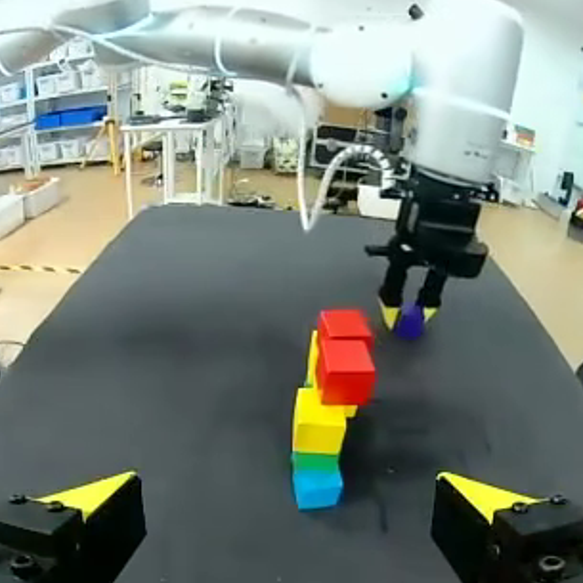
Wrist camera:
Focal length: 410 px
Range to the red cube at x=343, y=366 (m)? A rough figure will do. I'd estimate 0.24 meters.
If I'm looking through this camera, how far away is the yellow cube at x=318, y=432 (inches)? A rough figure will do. 10 inches or so.
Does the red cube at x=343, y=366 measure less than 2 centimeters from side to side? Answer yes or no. no
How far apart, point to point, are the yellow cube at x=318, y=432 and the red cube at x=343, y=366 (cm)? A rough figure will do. Roughly 5 centimeters in a straight line.
